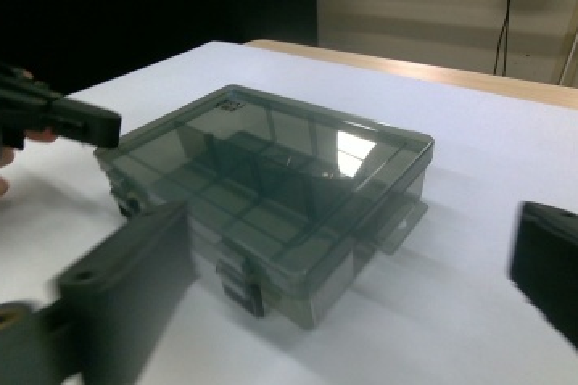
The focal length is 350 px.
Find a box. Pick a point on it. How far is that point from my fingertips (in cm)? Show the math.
Where the fingertips would meet: at (345, 213), depth ≈ 11.2 cm
Box: at (284, 176), depth ≈ 22.6 cm
Forward = object depth - fingertip depth = 22.6 - 11.2 = 11.4 cm
Right of the fingertips ≈ -3.1 cm
Down from the fingertips ≈ -1.7 cm
Distance = √(forward² + right² + down²) = √(11.4² + (-3.1)² + (-1.7)²) = 11.9 cm
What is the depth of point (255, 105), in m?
0.30
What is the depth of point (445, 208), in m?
0.23
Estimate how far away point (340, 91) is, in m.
0.40
